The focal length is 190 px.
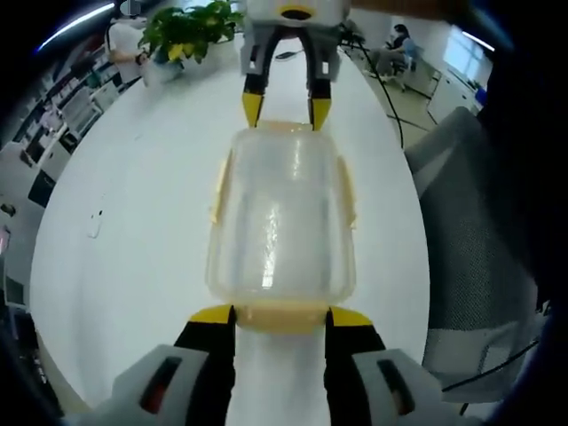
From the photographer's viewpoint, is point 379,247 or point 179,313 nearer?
point 179,313

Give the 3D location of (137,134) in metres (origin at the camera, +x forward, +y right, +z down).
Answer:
(0.344, -0.378, -0.226)

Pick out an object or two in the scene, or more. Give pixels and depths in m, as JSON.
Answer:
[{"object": "white oval bench", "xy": [133, 231], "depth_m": 0.233}]

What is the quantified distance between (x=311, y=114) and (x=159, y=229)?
0.830 ft

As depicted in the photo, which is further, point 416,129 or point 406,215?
point 416,129

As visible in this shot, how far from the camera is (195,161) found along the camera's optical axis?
283 millimetres

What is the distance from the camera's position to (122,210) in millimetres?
249

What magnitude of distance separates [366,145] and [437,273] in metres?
0.26

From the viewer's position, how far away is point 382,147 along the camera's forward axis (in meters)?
0.30

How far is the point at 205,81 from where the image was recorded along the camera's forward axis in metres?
0.44

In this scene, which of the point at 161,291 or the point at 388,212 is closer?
the point at 161,291

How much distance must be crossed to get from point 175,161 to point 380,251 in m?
0.36

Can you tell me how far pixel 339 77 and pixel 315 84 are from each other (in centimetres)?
43.4

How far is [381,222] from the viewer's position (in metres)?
0.23

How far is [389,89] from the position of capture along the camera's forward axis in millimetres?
2099

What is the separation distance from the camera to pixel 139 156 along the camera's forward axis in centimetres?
30.4

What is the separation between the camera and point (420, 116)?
1820 millimetres

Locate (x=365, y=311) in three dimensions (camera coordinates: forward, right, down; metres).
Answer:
(0.188, 0.100, 0.107)
